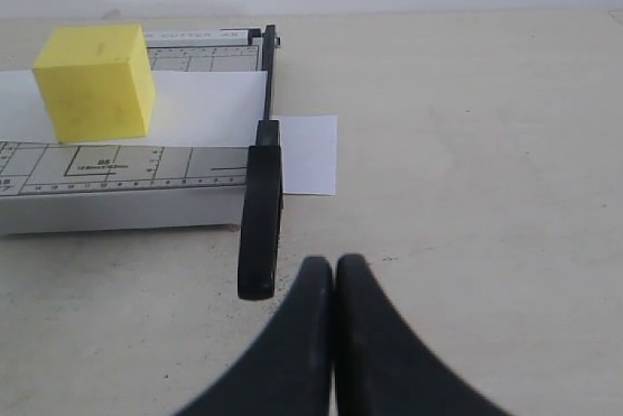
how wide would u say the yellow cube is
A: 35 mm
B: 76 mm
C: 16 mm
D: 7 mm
B: 76 mm
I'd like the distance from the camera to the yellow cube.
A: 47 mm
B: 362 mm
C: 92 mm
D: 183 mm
B: 362 mm
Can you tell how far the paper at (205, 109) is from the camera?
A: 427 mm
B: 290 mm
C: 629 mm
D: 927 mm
A: 427 mm
